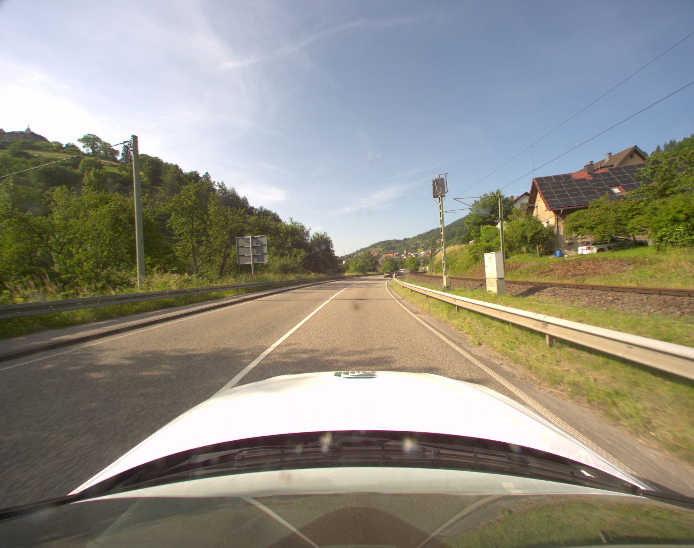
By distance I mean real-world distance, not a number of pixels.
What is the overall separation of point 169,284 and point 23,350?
8603mm

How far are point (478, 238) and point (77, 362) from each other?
5735 cm

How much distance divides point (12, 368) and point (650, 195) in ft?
115

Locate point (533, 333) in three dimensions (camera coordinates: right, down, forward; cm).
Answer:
(356, 117, 510)

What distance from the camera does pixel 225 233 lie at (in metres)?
26.4

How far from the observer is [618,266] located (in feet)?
48.2

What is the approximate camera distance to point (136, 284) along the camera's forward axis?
43.7ft

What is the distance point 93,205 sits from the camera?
761 inches

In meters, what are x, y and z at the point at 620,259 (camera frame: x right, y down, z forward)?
(15.90, -0.75, 15.36)

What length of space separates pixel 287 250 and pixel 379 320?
39.7 meters

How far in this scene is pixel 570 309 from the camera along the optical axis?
20.8 feet

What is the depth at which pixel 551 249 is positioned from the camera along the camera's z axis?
96.8 feet

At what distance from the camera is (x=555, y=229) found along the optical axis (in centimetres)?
2694

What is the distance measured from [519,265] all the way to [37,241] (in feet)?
126

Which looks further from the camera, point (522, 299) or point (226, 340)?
point (522, 299)

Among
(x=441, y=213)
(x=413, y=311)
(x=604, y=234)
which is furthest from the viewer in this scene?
(x=604, y=234)

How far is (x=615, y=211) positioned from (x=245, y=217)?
35.2 m

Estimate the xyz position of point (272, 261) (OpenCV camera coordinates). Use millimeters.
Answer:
(-12270, -1709, 40390)

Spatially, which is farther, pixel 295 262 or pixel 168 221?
pixel 295 262

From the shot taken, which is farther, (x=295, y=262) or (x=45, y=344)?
(x=295, y=262)

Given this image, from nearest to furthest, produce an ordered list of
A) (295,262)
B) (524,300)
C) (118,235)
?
(524,300), (118,235), (295,262)

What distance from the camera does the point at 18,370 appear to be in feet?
13.5

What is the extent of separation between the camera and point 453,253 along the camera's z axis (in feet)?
194
